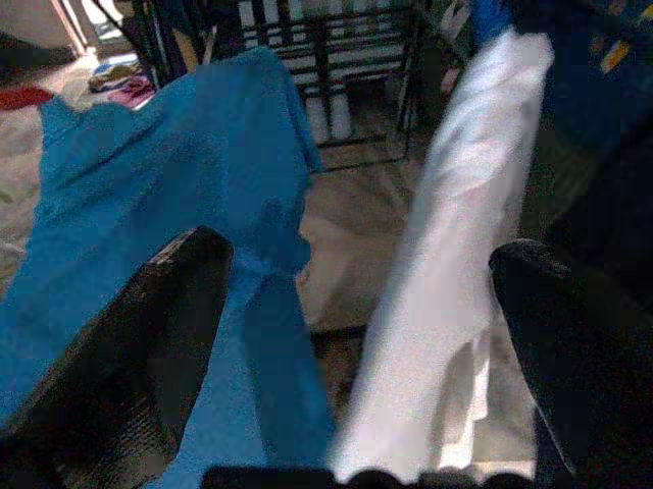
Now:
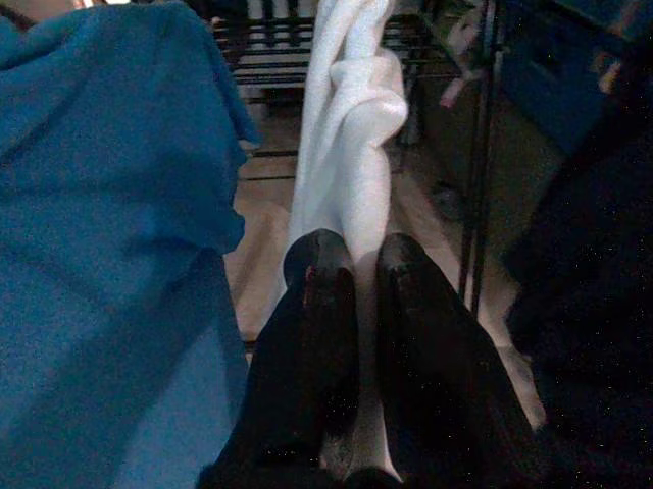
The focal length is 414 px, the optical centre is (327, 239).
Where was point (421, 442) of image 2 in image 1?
on the gripper
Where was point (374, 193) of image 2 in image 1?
moved
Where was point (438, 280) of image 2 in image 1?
on the gripper
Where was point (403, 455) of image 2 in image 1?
on the gripper
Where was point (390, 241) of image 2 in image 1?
on the gripper
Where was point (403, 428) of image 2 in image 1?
on the gripper
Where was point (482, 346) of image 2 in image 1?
on the gripper
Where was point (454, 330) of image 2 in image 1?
on the gripper
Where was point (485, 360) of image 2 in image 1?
on the gripper
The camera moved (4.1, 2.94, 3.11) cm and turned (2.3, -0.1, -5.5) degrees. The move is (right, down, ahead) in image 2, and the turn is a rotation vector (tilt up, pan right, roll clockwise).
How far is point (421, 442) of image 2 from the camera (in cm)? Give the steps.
Match in image 1: it moves with the camera, so can't triangulate
Depth by eye ≈ 6.2 cm
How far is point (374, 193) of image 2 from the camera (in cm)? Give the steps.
Match in image 1: it moved, so can't triangulate
Depth by eye ≈ 9.2 cm
